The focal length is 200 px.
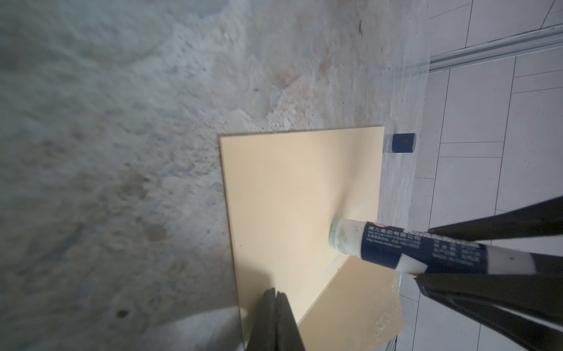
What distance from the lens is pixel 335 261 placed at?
16.0cm

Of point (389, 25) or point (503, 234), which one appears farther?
point (389, 25)

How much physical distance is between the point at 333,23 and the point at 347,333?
18.5 centimetres

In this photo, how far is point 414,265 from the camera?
113mm

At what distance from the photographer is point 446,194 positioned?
569mm

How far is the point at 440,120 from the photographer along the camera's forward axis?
604 mm

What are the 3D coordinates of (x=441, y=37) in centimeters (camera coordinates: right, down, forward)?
(40.8, -33.0, 55.0)

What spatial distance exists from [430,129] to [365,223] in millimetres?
629

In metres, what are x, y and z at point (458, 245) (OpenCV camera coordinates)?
(0.093, 0.035, 0.107)

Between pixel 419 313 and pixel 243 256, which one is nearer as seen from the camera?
pixel 243 256

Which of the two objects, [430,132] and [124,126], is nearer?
[124,126]

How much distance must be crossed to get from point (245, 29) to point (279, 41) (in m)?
0.020

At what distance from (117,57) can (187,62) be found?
0.68 inches

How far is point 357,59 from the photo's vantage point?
0.536ft

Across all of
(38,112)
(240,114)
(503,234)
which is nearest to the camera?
(38,112)

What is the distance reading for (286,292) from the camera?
0.354 feet

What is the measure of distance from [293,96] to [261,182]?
4.5 cm

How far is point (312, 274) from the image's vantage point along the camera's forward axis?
13.1 cm

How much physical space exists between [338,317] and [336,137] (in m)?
0.118

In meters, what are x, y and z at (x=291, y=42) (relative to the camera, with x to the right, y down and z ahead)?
(0.004, -0.058, 0.097)

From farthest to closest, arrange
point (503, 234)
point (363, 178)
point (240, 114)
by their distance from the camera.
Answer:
point (363, 178) → point (503, 234) → point (240, 114)

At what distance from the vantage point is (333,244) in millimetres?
145

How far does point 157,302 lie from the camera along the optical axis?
0.055 m
